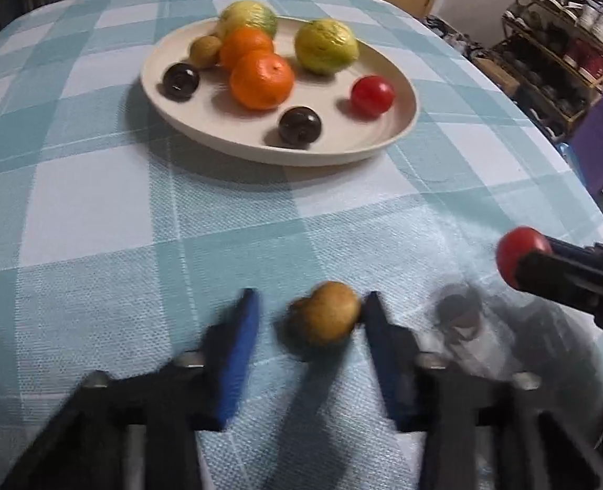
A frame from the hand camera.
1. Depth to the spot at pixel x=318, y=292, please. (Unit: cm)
approximately 12.2cm
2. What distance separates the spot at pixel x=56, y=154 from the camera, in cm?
approximately 15.4cm
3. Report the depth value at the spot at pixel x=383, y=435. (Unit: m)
approximately 0.115m
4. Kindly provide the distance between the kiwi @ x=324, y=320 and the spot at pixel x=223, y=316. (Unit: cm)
approximately 4.4cm
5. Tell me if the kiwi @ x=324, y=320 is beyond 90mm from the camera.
yes
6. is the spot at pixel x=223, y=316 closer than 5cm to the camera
no
